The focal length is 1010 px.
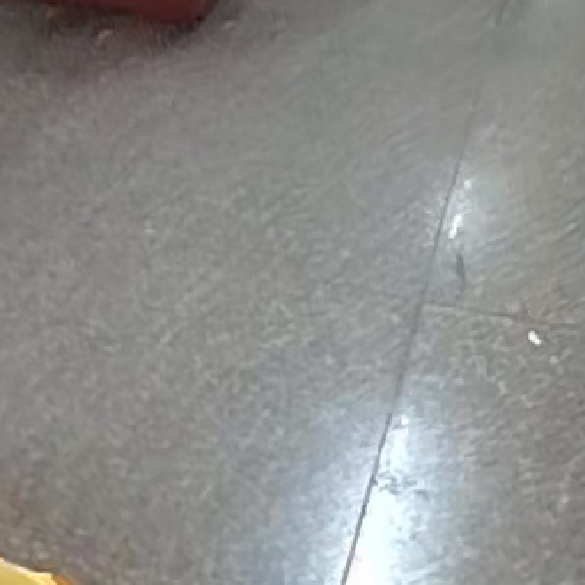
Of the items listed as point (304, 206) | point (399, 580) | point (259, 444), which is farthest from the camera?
point (304, 206)

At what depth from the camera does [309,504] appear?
105.0 centimetres

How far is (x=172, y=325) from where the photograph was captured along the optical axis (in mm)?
1307

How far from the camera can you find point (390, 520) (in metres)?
1.03

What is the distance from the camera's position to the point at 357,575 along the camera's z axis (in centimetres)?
98.0

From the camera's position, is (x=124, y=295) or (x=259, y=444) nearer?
(x=259, y=444)

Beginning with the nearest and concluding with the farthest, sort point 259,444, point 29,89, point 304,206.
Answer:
1. point 259,444
2. point 304,206
3. point 29,89

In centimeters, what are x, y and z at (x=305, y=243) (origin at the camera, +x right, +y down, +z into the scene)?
(1.9, -6.5, 139.8)

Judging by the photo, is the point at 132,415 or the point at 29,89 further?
the point at 29,89

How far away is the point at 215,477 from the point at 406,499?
203 mm

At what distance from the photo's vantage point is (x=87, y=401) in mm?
1176

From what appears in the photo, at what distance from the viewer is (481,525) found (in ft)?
3.33

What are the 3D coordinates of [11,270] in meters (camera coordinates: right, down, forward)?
(-0.343, -0.025, 1.284)

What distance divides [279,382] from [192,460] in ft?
0.52

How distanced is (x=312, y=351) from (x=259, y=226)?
1.067 ft

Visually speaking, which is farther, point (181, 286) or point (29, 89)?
point (29, 89)

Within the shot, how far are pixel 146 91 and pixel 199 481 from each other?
82.0cm

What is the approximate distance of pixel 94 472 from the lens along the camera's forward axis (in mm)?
1080

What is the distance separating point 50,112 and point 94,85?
0.11 metres

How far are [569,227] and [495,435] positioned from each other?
0.38 metres

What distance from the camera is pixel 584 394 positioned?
44.88 inches

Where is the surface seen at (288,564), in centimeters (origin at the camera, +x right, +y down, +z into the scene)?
(-0.5, 27.2, 99.7)

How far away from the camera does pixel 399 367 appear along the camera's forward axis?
3.852 ft
